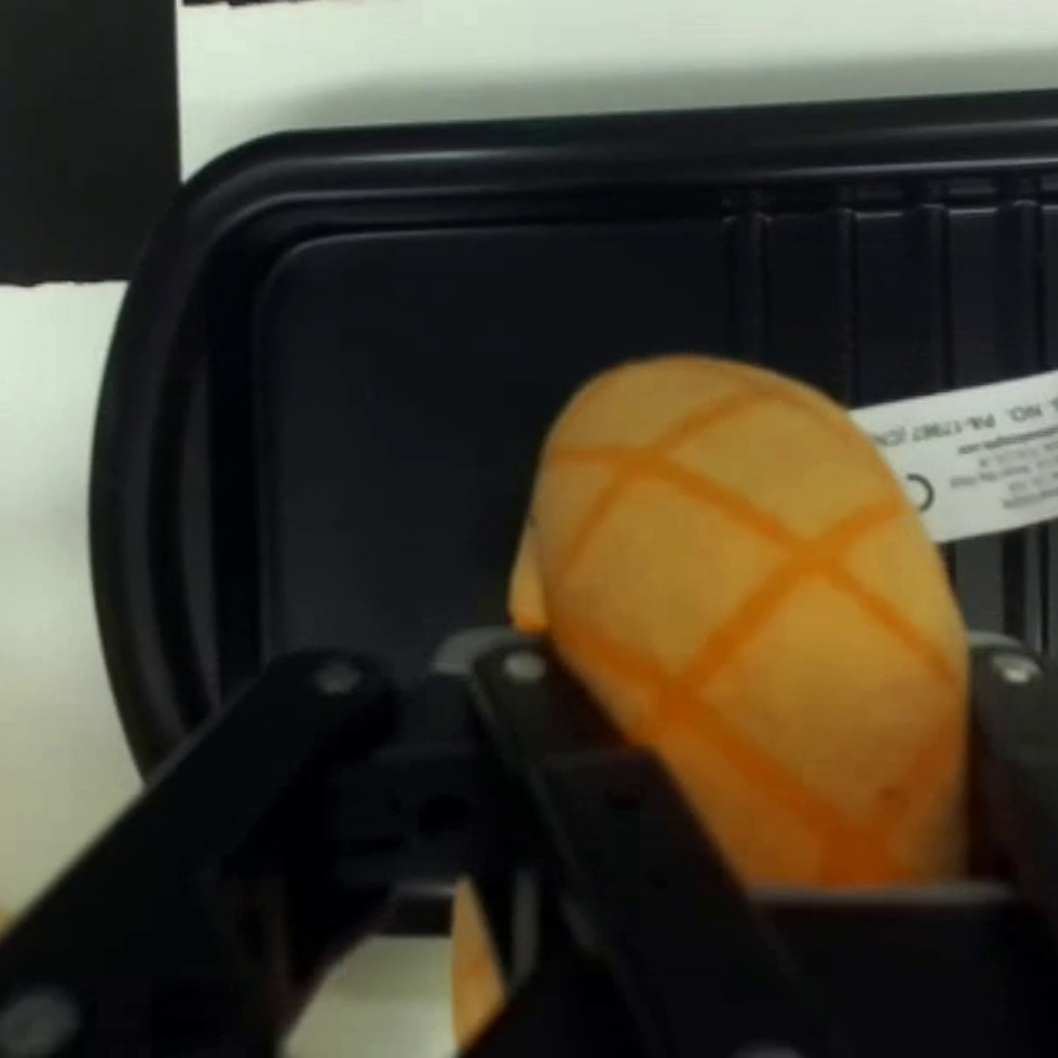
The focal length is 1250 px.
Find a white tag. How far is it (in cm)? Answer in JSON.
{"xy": [1012, 452], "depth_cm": 24.5}
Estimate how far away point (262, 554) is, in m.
0.270
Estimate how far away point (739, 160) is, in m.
0.225
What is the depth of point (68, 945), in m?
0.089
